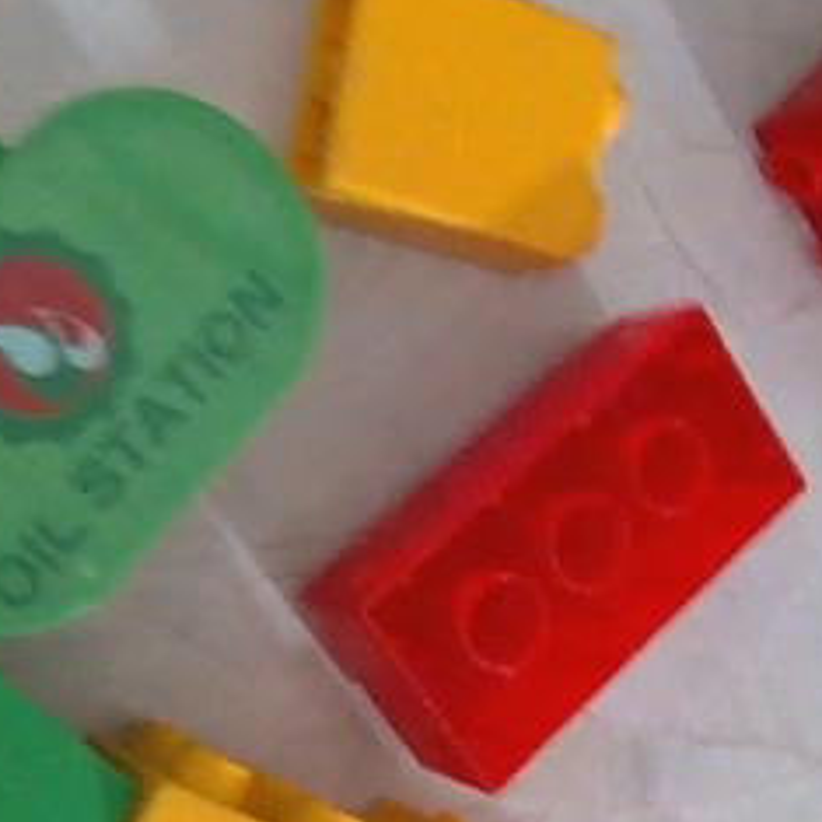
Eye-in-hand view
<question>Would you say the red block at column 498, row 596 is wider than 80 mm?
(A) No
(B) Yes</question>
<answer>A</answer>
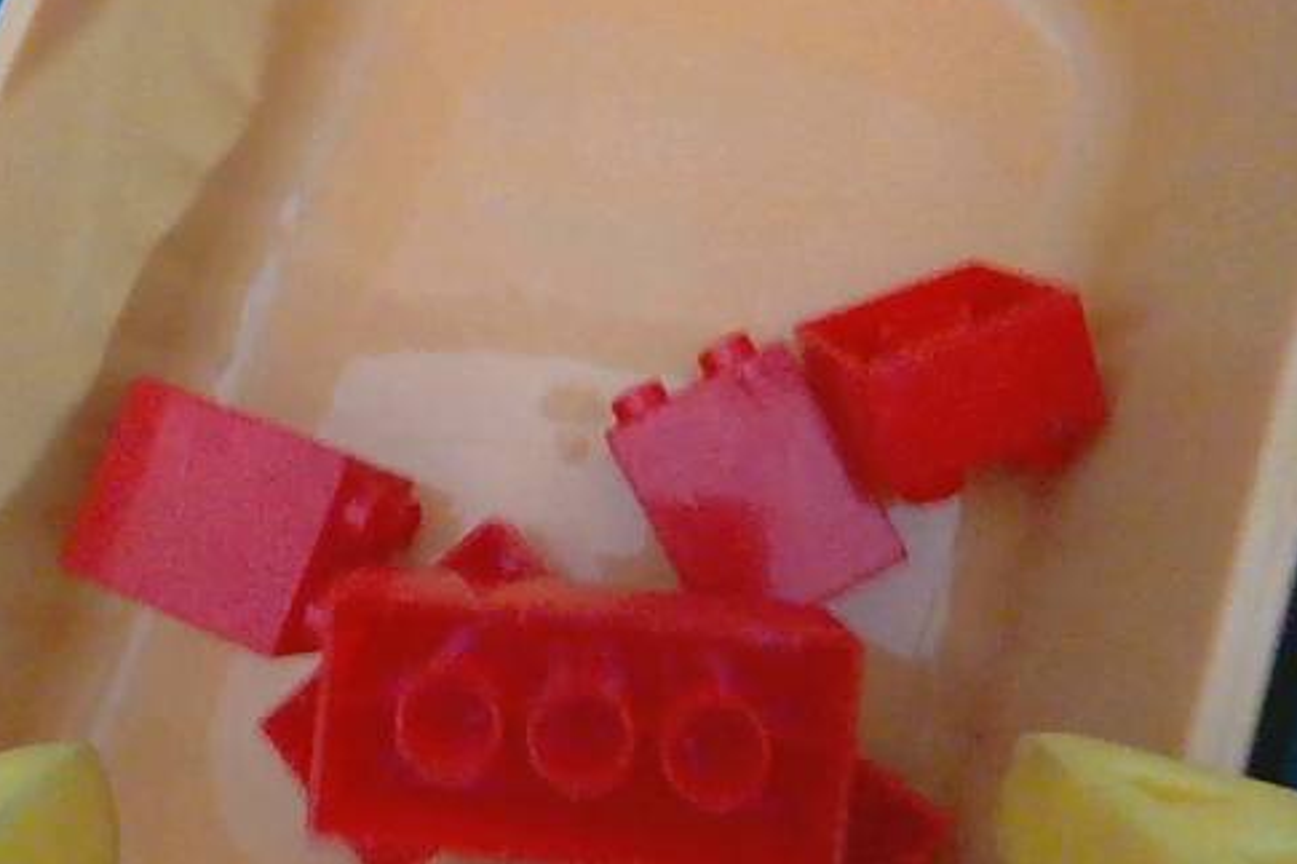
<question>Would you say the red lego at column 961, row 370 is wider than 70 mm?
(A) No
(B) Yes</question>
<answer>A</answer>
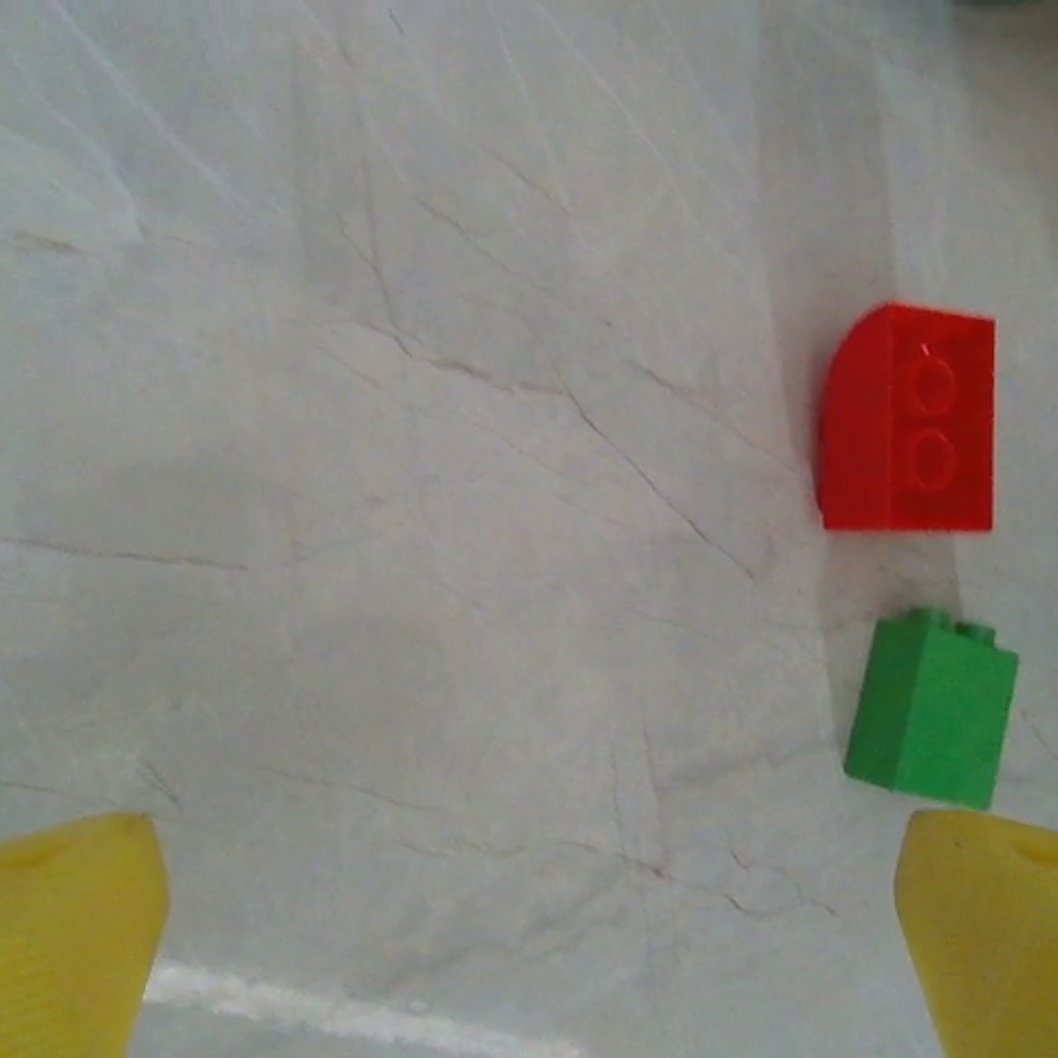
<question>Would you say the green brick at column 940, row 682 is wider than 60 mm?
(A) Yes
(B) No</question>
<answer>B</answer>
